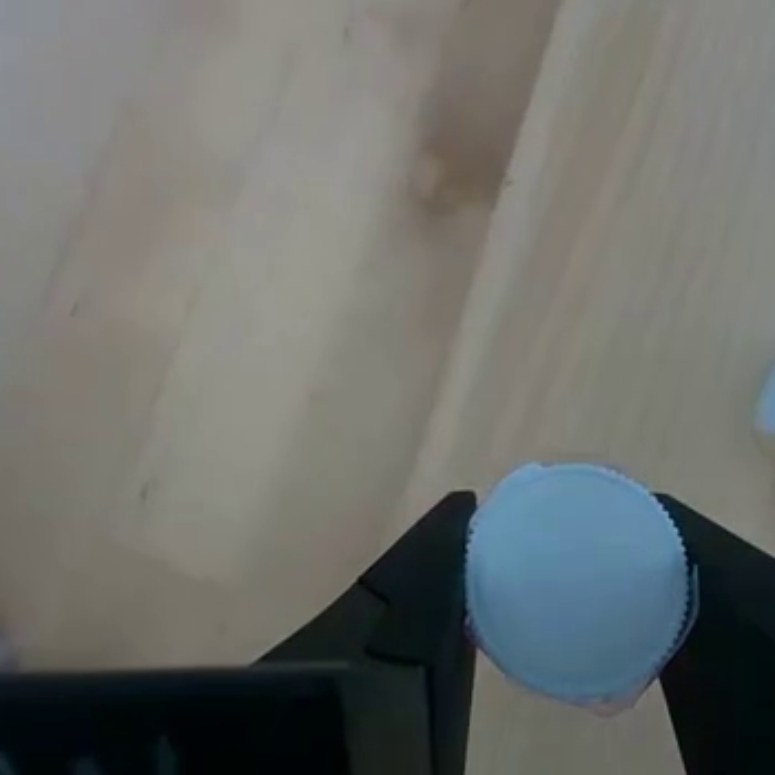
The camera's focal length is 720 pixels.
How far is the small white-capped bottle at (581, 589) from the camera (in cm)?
8.0
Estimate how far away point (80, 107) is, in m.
0.243
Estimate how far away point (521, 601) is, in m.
0.080
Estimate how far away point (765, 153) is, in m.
0.205
